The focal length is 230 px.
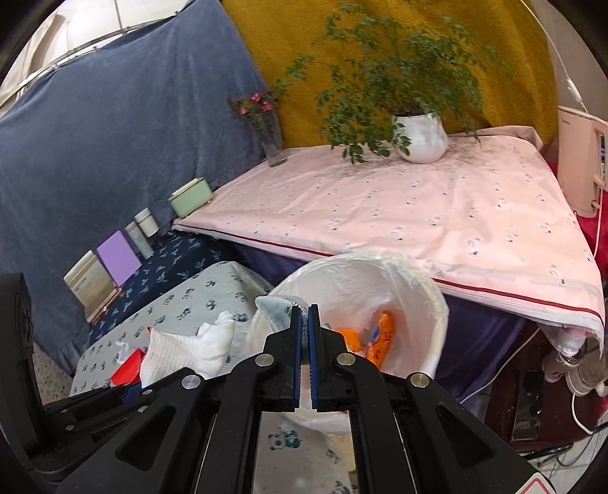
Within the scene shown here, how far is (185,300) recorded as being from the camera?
48.4 cm

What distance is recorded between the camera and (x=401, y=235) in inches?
13.71

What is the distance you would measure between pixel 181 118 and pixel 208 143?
0.672 ft

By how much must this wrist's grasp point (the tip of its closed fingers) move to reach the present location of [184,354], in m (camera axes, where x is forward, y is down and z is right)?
(0.024, 0.039, -0.095)

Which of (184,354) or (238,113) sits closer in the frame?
(184,354)

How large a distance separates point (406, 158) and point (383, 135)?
0.093 meters

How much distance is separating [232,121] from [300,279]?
107.8 centimetres

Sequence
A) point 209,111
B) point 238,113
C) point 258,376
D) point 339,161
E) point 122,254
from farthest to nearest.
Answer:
1. point 238,113
2. point 209,111
3. point 122,254
4. point 339,161
5. point 258,376

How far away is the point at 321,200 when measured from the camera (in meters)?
0.557

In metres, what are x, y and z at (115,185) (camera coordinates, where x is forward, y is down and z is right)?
(0.785, -0.325, -0.873)

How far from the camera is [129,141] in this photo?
0.758 meters

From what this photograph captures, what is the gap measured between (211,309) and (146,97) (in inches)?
42.30

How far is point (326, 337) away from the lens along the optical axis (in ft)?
0.313

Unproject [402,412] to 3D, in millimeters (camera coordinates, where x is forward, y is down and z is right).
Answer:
(62, 53, 32)

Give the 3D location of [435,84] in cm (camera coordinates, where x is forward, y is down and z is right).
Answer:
(35.8, -37.9, 28.6)

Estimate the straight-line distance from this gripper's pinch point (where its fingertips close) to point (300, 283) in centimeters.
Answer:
24.2

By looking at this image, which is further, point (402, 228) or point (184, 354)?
point (402, 228)

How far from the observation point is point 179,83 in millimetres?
806

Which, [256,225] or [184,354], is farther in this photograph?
[256,225]

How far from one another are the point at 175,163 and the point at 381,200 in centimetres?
99.2

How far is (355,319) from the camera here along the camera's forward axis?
43.1 centimetres

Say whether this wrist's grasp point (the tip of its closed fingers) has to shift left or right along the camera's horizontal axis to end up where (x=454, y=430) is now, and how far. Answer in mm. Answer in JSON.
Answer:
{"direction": "right", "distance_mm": 43}

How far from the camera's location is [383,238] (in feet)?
1.163

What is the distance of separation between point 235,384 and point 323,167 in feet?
2.696

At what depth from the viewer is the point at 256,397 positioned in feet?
0.204

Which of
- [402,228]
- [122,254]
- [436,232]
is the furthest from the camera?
[122,254]

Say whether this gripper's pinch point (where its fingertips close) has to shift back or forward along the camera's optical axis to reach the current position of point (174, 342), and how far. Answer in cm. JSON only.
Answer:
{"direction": "forward", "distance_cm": 2.6}
